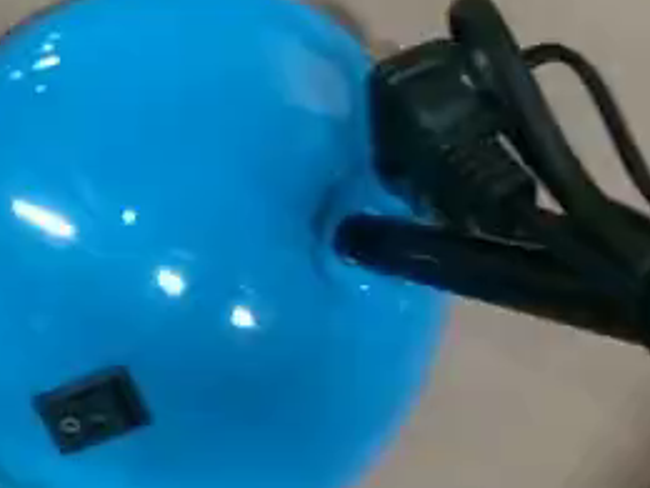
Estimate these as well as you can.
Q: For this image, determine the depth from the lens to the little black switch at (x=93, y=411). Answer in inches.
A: 7.3 inches
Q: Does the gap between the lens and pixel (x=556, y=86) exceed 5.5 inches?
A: yes
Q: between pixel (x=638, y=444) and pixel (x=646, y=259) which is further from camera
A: pixel (x=638, y=444)
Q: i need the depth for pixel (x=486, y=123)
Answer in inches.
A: 7.1 inches
